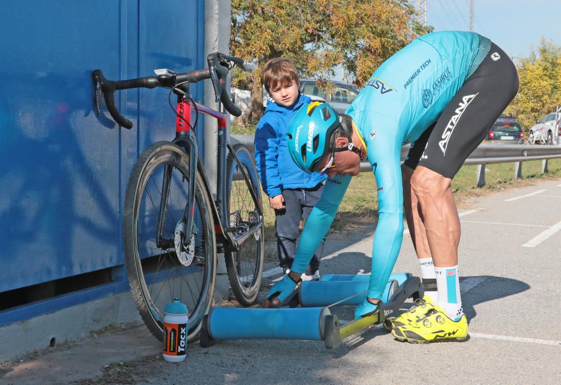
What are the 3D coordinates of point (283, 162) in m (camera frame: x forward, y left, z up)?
(5.14, -0.02, 0.22)

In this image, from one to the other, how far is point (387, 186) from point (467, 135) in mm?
720

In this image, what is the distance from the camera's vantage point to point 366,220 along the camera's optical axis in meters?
9.05

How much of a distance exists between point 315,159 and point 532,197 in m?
10.0

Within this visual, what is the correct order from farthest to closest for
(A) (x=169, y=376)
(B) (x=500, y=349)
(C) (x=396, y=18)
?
1. (C) (x=396, y=18)
2. (B) (x=500, y=349)
3. (A) (x=169, y=376)

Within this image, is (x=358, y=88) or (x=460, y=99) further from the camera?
(x=358, y=88)

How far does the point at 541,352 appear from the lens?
380 cm

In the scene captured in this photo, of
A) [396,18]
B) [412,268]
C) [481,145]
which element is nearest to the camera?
[412,268]

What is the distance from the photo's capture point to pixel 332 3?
69.5 ft

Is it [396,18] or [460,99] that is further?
[396,18]

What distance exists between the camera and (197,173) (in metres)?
4.00

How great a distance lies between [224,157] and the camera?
456 centimetres

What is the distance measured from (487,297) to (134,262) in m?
2.85

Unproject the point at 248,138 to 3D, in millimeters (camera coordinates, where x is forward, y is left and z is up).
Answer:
(6039, 279, 468)

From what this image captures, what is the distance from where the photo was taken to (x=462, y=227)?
28.3 feet

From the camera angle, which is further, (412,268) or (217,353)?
(412,268)

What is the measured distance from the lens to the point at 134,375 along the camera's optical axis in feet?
10.6

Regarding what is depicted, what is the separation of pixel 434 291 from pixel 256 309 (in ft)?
4.08

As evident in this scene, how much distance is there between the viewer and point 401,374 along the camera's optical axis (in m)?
3.40

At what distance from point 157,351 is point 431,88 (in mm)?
2103

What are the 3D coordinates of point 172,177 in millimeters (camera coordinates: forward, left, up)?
(4039, 625, 89)

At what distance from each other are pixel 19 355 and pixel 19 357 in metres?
0.01

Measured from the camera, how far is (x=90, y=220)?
3.70 m
